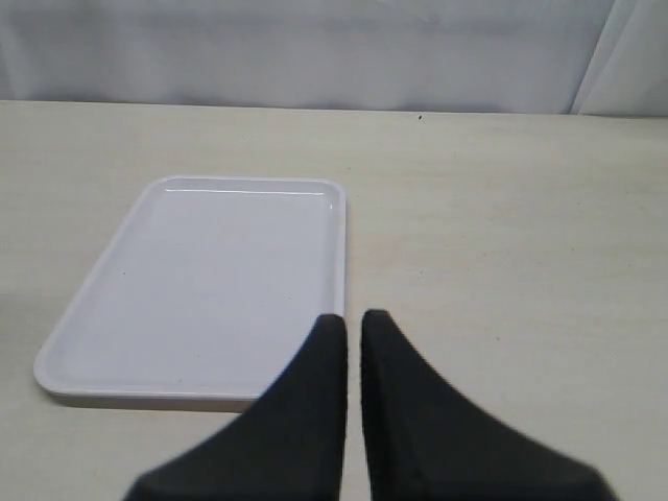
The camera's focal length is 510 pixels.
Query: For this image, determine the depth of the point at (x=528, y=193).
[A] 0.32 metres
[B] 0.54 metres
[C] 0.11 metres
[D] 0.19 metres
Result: [B] 0.54 metres
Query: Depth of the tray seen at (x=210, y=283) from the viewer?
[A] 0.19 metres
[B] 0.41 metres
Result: [B] 0.41 metres
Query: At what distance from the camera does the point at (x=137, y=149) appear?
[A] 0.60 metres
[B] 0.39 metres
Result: [A] 0.60 metres
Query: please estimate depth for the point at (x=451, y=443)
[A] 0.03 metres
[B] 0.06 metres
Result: [B] 0.06 metres
